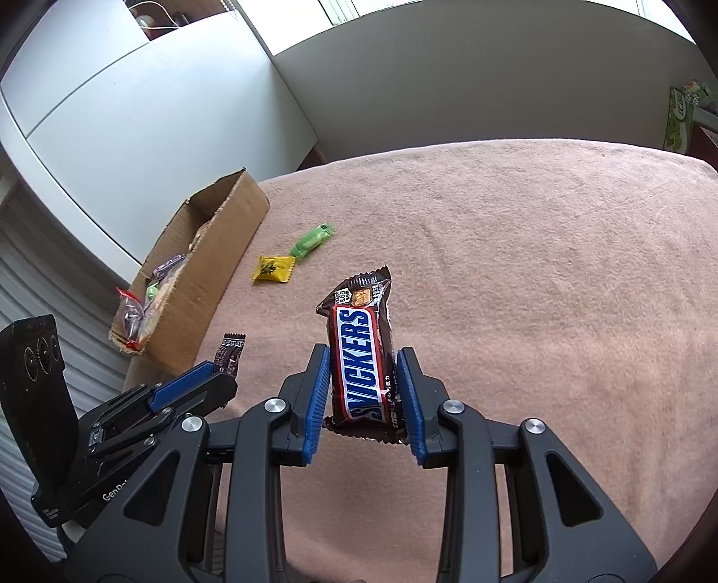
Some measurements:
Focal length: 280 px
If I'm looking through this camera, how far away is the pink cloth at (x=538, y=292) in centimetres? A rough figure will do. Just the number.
15
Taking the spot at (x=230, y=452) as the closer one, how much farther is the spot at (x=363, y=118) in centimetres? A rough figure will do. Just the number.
61
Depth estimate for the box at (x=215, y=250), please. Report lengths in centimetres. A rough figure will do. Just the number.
26
